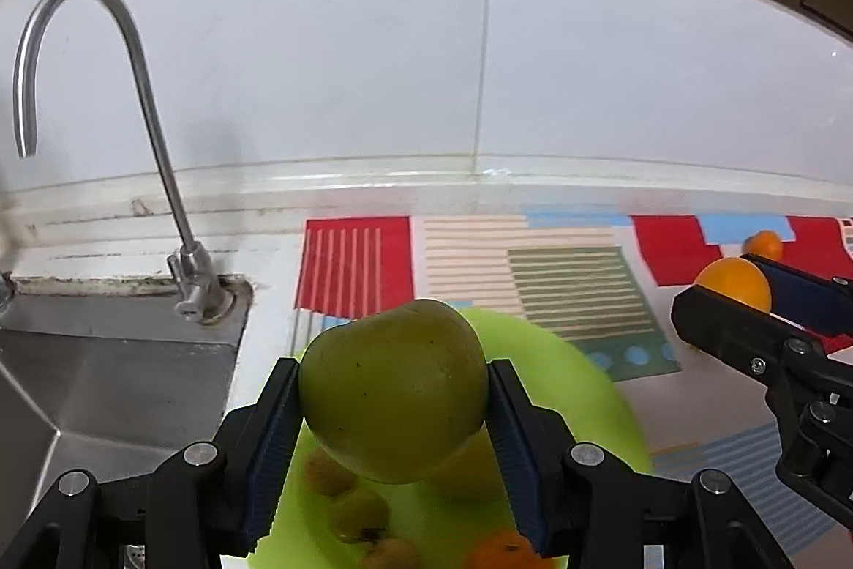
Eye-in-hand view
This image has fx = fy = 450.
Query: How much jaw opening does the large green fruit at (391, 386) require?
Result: 1.8 inches.
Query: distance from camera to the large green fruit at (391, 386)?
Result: 3.8 inches.
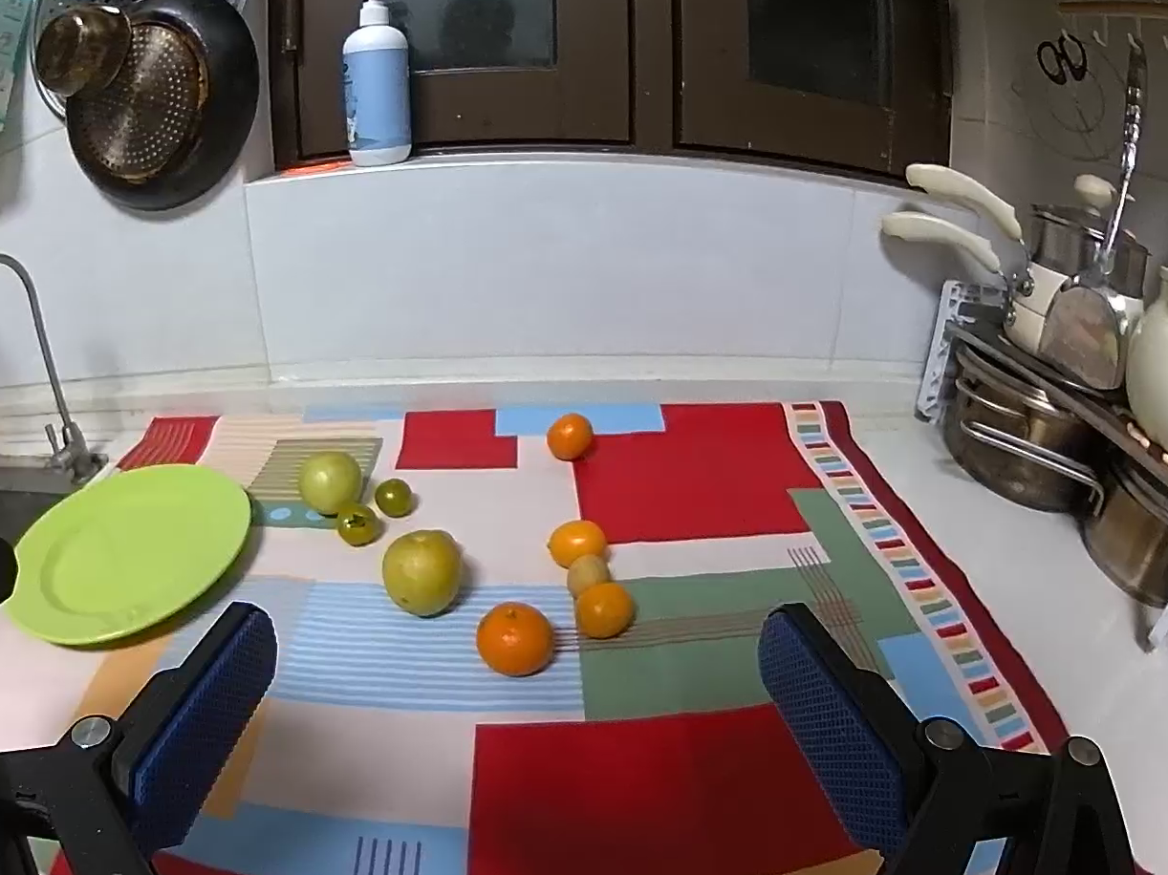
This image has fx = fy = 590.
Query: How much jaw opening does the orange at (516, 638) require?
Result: 1.6 inches.
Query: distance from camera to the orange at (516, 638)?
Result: 11.7 inches.
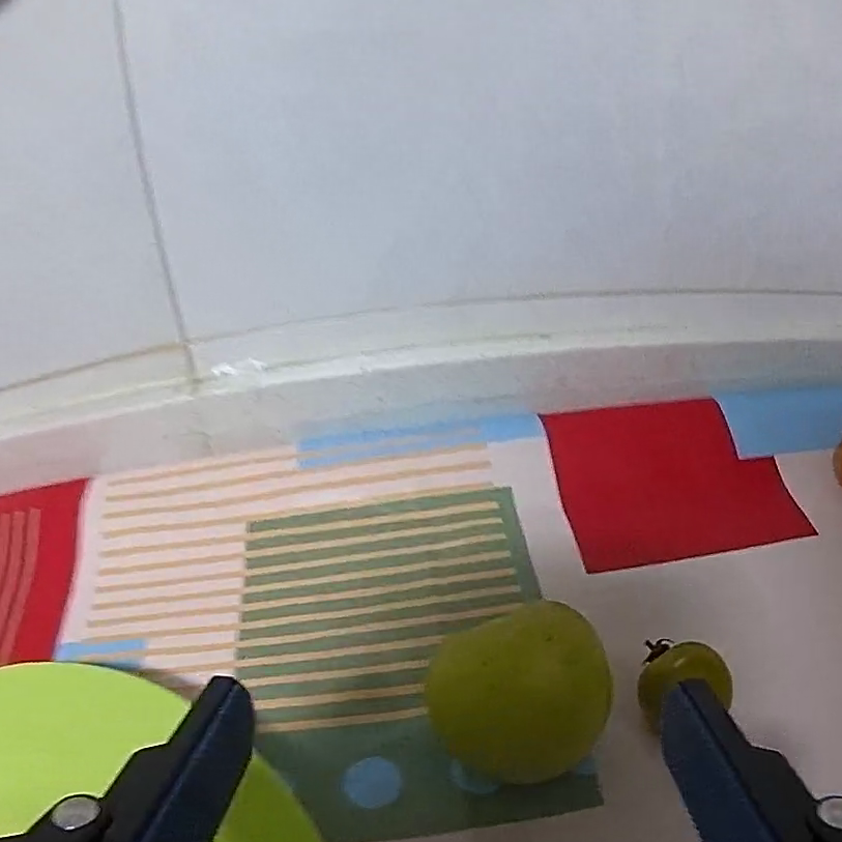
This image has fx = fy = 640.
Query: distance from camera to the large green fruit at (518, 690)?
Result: 5.9 inches.
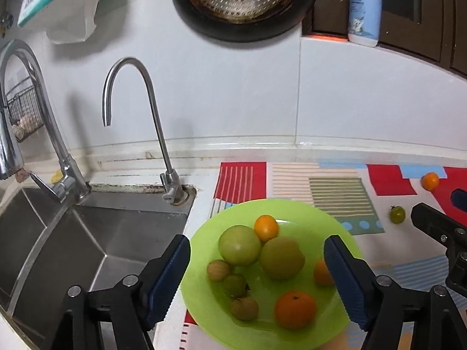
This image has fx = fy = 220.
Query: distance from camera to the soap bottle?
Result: 10.9 inches.
